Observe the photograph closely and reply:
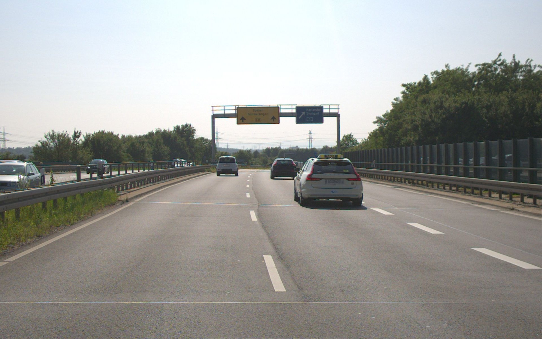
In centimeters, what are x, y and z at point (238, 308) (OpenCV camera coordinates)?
(-30, 141, 961)

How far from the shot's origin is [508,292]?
36.0ft

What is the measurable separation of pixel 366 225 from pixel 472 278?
9.13 metres

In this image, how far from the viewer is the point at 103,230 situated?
63.7 feet

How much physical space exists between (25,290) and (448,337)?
191 inches

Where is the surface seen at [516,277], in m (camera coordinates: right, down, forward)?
(3.18, 1.42, 12.44)

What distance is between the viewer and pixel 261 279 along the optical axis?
11.9 m

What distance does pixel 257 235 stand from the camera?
18315mm

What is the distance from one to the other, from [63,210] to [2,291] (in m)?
12.0

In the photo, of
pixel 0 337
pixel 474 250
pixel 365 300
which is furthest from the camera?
pixel 474 250

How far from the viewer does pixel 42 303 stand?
996 centimetres

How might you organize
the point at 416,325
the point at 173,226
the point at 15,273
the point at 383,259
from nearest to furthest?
1. the point at 416,325
2. the point at 15,273
3. the point at 383,259
4. the point at 173,226

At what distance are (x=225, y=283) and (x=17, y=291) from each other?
2410mm

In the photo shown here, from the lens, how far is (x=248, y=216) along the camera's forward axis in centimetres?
2409

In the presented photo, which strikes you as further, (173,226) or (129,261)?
(173,226)

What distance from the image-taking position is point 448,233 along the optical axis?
19.6 m

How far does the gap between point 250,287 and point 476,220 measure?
44.5 ft

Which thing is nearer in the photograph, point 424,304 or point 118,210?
point 424,304

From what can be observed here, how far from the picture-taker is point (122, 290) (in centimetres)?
1093

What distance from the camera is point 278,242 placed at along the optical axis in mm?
17120

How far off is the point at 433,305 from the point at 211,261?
4.51 m

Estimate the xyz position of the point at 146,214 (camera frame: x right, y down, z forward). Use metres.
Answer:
(-3.13, 1.22, 24.62)
